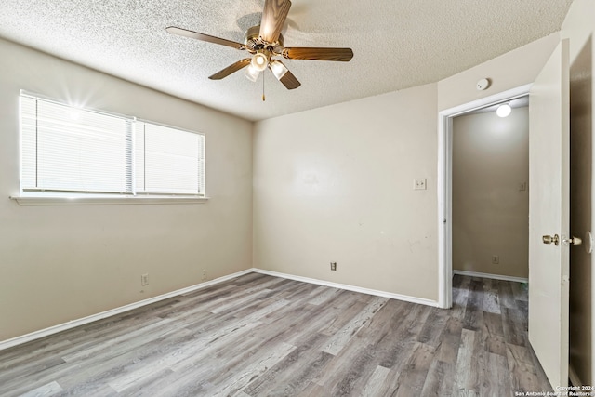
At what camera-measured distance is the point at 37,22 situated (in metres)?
1.93

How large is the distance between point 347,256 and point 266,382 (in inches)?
82.1

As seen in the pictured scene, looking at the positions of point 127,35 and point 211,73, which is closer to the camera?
point 127,35

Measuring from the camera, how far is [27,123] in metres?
2.27

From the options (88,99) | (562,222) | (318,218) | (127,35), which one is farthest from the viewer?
(318,218)

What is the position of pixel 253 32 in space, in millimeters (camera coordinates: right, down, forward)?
(-297, -1121, 1838)

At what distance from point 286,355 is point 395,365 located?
78cm

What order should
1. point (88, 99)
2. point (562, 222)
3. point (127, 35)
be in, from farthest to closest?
point (88, 99), point (127, 35), point (562, 222)

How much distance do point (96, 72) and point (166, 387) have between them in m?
2.83

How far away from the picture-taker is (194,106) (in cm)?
360

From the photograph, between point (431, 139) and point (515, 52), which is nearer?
point (515, 52)

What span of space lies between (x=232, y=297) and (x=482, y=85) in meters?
3.41

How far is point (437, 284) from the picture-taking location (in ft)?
9.73

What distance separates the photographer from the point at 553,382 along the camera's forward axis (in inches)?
61.4

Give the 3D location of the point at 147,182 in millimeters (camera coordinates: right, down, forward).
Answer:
(-1710, -180, 3107)

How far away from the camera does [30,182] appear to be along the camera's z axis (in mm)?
2279

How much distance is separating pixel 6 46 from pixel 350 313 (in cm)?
377

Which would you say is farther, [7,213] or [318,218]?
[318,218]

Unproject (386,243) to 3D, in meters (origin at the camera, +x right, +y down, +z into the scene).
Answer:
(1.08, 0.54, 3.31)

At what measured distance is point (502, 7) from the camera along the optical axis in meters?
1.79

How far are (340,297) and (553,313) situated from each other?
78.7 inches

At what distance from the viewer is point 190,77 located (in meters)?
2.79

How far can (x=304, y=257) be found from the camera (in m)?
3.98
